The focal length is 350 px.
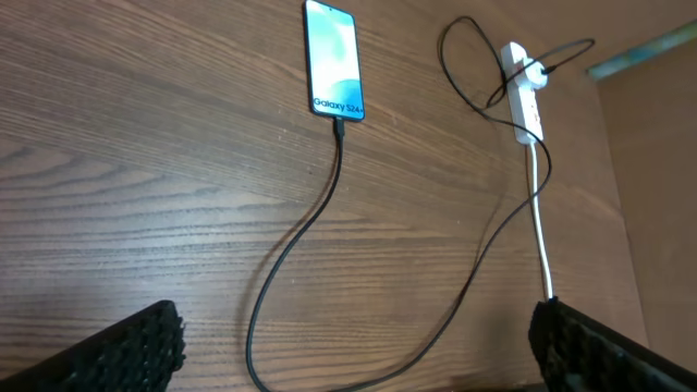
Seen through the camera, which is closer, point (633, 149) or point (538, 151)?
point (538, 151)

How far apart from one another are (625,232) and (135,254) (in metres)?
1.029

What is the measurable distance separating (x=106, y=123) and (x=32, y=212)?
8.8 centimetres

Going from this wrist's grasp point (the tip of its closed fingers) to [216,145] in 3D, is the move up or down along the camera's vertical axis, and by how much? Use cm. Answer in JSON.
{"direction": "up", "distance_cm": 8.4}

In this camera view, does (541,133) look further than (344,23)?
Yes

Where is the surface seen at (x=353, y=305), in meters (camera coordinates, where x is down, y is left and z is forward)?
(0.120, -0.005, 0.391)

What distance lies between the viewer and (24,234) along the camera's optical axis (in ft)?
0.830

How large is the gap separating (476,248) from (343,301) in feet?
0.806

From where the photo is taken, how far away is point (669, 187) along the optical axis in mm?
816

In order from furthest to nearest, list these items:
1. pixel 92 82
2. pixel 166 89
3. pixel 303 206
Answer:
pixel 303 206 → pixel 166 89 → pixel 92 82

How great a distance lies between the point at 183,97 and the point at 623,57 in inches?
42.46

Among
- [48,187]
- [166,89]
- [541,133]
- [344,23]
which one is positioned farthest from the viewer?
[541,133]

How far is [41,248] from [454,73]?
1.923 ft

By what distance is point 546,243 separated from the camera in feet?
2.105

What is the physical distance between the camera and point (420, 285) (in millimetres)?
451

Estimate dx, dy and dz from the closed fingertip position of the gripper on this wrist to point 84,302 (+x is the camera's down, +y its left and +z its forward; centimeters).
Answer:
(4.6, 19.8, 16.8)

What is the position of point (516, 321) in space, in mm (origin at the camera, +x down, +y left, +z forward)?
(194, -259, 545)

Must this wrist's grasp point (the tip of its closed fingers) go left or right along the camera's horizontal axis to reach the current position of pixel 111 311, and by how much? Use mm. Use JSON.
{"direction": "left", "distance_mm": 183}

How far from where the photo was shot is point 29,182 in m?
0.261

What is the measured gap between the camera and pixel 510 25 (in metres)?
0.761

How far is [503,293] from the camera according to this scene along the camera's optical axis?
1.775 ft

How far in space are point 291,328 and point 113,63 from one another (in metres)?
0.292

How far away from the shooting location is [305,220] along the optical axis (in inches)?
15.02

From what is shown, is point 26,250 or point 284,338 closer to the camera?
point 26,250

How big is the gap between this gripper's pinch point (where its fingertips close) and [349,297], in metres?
0.304

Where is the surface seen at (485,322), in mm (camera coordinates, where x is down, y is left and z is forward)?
(181, -195, 504)

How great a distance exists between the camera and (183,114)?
33.5 centimetres
